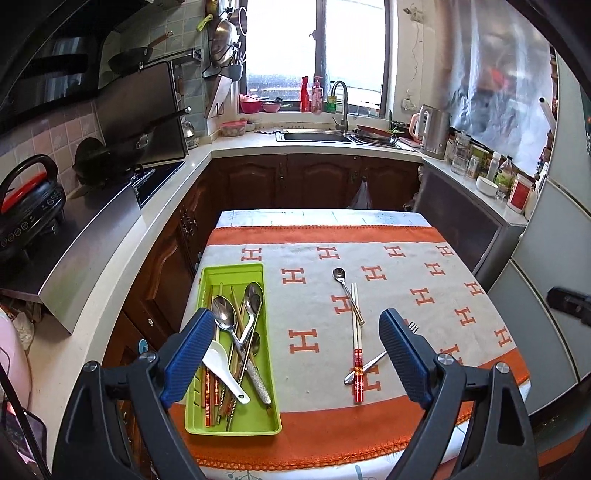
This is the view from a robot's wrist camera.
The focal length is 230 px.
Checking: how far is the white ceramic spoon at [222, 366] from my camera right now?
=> 29.3 centimeters
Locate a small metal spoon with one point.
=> [342, 283]
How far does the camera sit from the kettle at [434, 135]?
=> 98.3 centimeters
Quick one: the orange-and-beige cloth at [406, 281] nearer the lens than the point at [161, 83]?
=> yep
